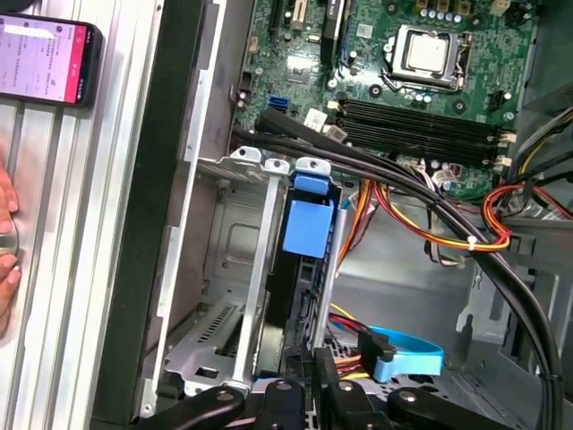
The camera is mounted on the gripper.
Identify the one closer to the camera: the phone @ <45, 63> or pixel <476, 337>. In the comparison between the phone @ <45, 63> and pixel <476, 337>, the closer to the camera is pixel <476, 337>.
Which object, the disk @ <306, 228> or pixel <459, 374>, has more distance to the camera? Between the disk @ <306, 228> and pixel <459, 374>, the one lying at greater depth is pixel <459, 374>.
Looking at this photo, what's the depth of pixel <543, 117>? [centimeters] Pixel <543, 117> is at a depth of 31.5 centimeters.
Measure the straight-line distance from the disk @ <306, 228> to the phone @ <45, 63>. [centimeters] The straight-line distance between the disk @ <306, 228> and the phone @ <45, 63> is 31.9 centimeters.
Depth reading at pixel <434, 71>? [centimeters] The camera is separated from pixel <434, 71> by 30.5 centimeters.
